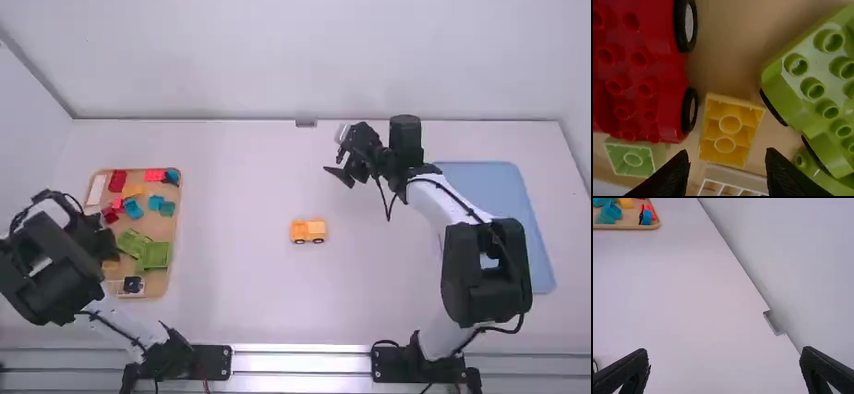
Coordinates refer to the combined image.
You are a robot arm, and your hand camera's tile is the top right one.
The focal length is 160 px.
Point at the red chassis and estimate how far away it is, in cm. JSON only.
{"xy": [654, 40], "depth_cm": 6.6}
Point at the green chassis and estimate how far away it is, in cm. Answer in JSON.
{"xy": [784, 94], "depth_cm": 7.6}
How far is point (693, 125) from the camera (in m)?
0.099
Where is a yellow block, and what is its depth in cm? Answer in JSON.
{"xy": [725, 135], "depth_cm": 9.5}
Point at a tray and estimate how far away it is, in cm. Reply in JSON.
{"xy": [727, 57], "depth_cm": 9.6}
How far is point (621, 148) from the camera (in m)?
0.104
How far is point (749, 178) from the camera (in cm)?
13.8
